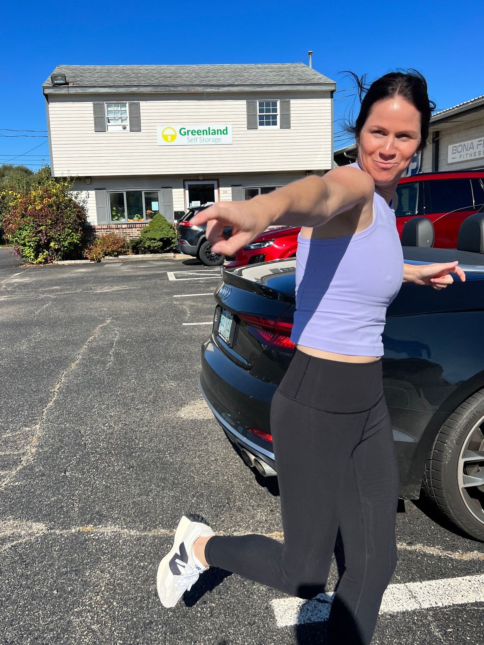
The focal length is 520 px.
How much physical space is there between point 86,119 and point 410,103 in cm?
2093

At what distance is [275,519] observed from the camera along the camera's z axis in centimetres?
279

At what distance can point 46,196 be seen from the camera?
698 inches

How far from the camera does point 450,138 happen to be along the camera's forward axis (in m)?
15.3

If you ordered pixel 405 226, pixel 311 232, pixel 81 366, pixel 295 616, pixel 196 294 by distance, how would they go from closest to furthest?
1. pixel 311 232
2. pixel 295 616
3. pixel 405 226
4. pixel 81 366
5. pixel 196 294

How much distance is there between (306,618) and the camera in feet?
7.07

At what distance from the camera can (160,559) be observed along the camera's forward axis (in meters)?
2.50

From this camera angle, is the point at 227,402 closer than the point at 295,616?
No

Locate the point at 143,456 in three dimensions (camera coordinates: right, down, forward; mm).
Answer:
(-663, 899, 3516)

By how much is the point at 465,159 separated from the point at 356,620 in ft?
50.0

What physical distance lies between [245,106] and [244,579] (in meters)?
21.2

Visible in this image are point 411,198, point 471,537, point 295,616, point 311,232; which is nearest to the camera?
point 311,232

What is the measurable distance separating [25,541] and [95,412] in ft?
5.44

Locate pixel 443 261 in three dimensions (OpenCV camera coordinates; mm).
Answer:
(1072, -327, 2834)

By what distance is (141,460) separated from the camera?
3.46 metres

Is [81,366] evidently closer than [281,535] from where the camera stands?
No

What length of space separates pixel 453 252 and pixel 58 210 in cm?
1688

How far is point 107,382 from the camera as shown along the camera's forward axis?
4.98m

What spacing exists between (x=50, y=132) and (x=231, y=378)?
784 inches

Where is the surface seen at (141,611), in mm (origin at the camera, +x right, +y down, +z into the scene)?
(-416, 1201, 2178)

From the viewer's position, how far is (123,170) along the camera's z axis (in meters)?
20.5

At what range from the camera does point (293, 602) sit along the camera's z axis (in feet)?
7.39

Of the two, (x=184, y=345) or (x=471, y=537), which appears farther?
(x=184, y=345)
